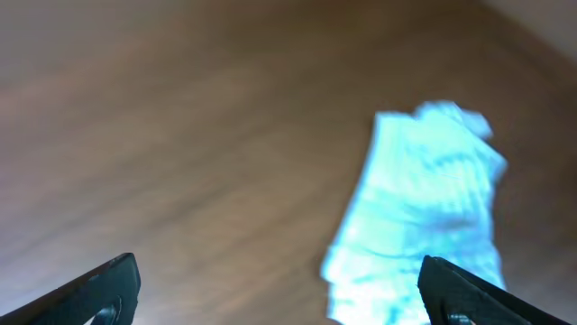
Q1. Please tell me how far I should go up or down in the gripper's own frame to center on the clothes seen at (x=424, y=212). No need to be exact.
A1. 0.09 m down

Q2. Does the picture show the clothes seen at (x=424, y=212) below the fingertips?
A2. No

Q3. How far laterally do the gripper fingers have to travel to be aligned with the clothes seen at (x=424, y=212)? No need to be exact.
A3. 0.13 m to the right

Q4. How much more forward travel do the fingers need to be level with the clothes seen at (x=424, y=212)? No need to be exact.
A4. Roughly 0.17 m

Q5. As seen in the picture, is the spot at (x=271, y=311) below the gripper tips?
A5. Yes

